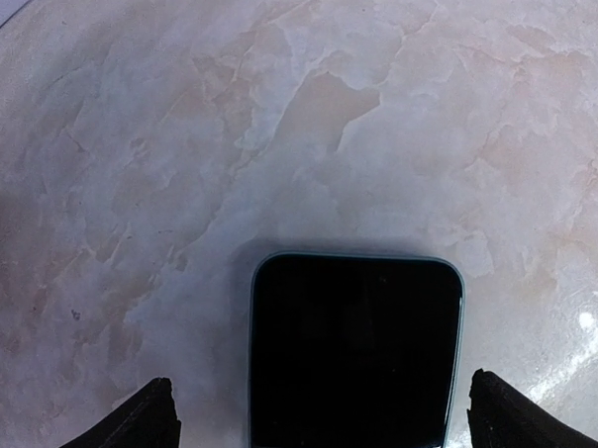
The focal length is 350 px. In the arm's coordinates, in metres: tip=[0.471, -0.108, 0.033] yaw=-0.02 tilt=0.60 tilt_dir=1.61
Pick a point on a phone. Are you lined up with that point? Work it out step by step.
Phone: at (354, 334)
Going straight down, the gripper lands at: (323, 383)
Gap right in the picture ~ 0.011 m
Gap up in the picture ~ 0.016 m
Picture right, in the arm's axes = (cos(yaw), sin(yaw)) = (cos(-0.02), sin(-0.02)) = (1.000, -0.020)
Picture up, in the arm's axes = (-sin(yaw), cos(yaw)) = (0.020, 1.000)
Move = gap right * picture right + gap up * picture up = 0.011 * (1.000, -0.020) + 0.016 * (0.020, 1.000) = (0.011, 0.016) m
Target = tip + move = (0.471, -0.108) + (0.011, 0.016) = (0.482, -0.092) m
Length of the move = sqrt(0.011**2 + 0.016**2) = 0.019 m
Lined up (within 0.02 m)? 0.019 < 0.02, so yes
